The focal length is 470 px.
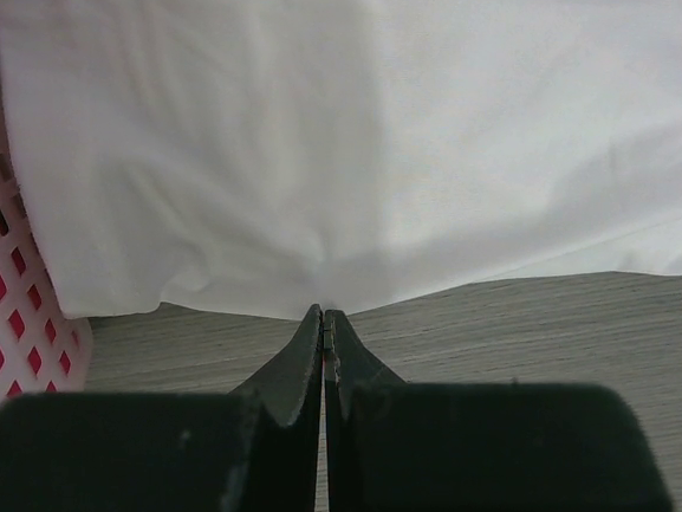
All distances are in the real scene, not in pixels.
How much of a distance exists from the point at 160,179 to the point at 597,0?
136 millimetres

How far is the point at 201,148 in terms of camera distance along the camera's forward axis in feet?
0.45

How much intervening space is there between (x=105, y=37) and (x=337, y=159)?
0.237ft

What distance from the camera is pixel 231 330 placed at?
0.17 metres

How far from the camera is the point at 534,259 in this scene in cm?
15.7

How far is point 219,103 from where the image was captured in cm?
13.4

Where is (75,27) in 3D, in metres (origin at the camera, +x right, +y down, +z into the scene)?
(-0.072, -0.062, 0.125)

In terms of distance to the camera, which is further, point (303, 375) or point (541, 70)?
point (541, 70)

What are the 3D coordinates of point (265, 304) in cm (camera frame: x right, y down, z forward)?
(-2.6, 1.7, 15.9)

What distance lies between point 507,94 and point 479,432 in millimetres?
127

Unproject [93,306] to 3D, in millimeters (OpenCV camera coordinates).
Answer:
(-82, 17, 152)

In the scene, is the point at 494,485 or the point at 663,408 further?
the point at 663,408

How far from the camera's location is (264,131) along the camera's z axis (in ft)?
0.45

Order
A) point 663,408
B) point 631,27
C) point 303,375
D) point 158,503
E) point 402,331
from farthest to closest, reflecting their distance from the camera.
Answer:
point 663,408 > point 402,331 > point 631,27 > point 303,375 > point 158,503

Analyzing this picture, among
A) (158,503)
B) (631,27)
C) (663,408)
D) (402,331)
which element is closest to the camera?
(158,503)

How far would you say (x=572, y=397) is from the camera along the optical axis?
35 mm

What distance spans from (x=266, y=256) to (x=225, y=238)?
14 millimetres

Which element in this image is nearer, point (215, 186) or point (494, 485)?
point (494, 485)

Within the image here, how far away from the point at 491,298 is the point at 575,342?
0.04 m

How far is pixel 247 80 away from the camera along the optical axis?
13.3cm

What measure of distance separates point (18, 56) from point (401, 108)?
0.351 feet

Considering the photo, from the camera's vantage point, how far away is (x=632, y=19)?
0.14 meters

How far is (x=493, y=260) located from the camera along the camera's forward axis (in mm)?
155
